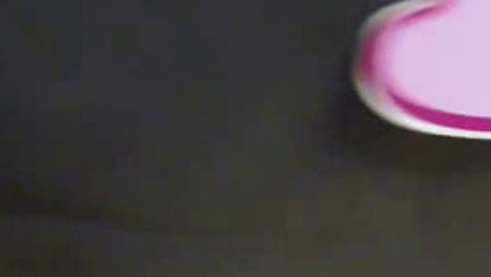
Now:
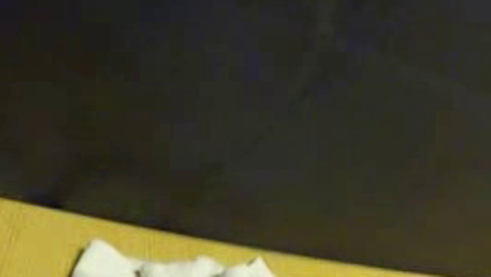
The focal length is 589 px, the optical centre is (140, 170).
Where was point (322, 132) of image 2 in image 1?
out of view
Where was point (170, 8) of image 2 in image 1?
[185, 242]
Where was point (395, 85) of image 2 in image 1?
out of view
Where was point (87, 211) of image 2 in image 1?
out of view
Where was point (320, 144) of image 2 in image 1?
out of view
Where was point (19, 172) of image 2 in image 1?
out of view
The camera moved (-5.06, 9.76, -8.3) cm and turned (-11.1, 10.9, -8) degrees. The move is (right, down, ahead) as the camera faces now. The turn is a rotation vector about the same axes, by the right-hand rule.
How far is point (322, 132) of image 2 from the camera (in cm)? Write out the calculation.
In image 1: out of view, so can't triangulate
Estimated depth: about 41.8 cm
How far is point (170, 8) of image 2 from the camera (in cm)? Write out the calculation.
In image 1: (185, 242)
Lens distortion: too large to triangulate
Estimated depth: about 34.9 cm
